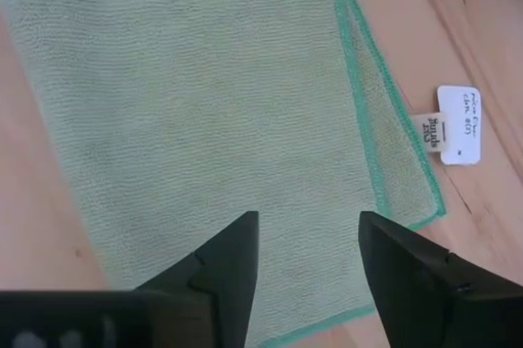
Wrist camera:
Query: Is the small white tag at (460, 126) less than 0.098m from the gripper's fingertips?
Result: No.
